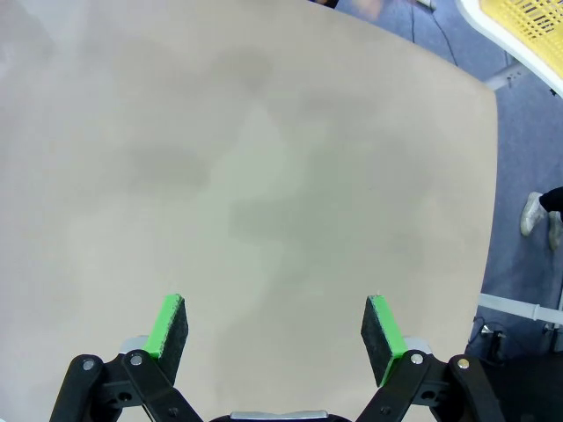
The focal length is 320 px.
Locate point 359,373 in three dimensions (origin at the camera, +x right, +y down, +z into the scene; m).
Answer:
(0.085, 0.174, 0.321)

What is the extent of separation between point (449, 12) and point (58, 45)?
194.0 cm

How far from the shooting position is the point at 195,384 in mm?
286

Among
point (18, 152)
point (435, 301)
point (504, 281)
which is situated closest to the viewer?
point (18, 152)

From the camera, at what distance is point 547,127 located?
5.021ft

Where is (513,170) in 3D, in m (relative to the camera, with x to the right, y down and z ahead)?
(1.257, -0.247, 1.421)

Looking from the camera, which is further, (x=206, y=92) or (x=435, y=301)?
(x=435, y=301)

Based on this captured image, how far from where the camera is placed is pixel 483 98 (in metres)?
0.377

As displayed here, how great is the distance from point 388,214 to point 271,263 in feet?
0.445

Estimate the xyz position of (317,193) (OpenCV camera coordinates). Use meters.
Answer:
(0.034, -0.022, 0.318)

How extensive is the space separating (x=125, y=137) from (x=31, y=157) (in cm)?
11.5

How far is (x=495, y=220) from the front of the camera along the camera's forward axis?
137.1 cm

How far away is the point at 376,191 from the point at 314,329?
158 mm

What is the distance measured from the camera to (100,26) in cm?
28.1

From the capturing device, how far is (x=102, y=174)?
0.913 feet

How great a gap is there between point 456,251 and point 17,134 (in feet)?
1.742

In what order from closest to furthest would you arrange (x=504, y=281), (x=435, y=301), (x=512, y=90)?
(x=435, y=301) < (x=504, y=281) < (x=512, y=90)

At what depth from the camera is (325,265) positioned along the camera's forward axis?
0.317 m

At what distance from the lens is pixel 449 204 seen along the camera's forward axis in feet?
1.152

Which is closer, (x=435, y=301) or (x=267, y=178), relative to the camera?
(x=267, y=178)

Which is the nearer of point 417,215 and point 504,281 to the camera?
point 417,215

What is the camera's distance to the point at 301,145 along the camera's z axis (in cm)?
31.7

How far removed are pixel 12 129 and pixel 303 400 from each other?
442 mm
